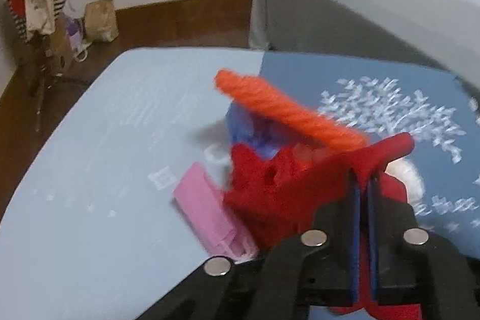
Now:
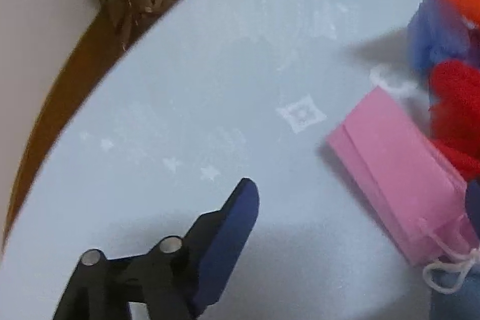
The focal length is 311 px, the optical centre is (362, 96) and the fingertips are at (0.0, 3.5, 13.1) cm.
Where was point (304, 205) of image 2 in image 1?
[158, 236]
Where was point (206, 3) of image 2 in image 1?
[102, 95]
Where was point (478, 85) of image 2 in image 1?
[249, 159]
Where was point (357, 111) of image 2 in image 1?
[184, 177]
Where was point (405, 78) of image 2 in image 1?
[226, 152]
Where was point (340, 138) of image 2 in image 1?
[177, 193]
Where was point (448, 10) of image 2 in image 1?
[242, 109]
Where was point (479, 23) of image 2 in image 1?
[263, 116]
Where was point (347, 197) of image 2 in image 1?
[186, 231]
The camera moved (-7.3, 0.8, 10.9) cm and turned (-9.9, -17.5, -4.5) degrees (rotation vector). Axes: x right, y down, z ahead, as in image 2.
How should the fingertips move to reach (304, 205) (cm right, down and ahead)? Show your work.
Same point in image 1: (158, 236)
Lens distortion: too large to triangulate
Depth by eye: about 14.3 cm
Right of the camera: about -2.8 cm
Down from the camera: about 5.3 cm
From the fingertips = (right, down, depth) - fingertips = (-2.8, 5.3, 14.3) - (0.0, 3.5, 13.1) = (-2.8, 1.8, 1.2) cm
Is that point where the fingertips would close? no
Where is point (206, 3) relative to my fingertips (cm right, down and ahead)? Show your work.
Same point in image 1: (102, 95)
Lens distortion: too large to triangulate
Depth by eye: about 29.2 cm
Right of the camera: about -16.7 cm
Down from the camera: about -9.9 cm
From the fingertips = (right, down, depth) - fingertips = (-16.7, -9.9, 29.2) - (0.0, 3.5, 13.1) = (-16.7, -13.4, 16.1) cm
Is that point where the fingertips would close? no
